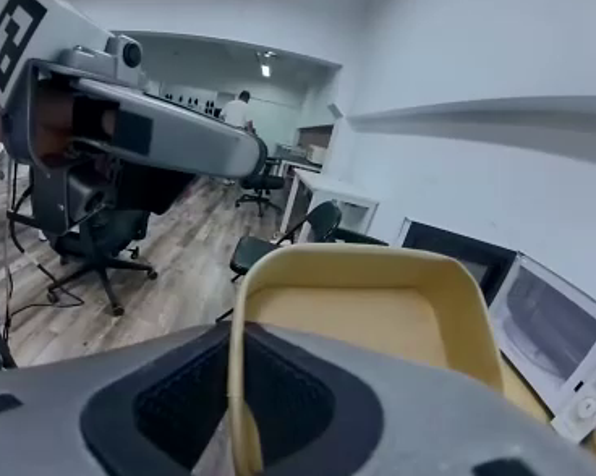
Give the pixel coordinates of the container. (366, 316)
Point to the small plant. I don't see a small plant.
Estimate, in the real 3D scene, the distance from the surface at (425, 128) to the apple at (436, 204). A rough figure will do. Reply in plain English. I don't see an apple.
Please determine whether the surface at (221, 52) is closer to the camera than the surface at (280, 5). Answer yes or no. no
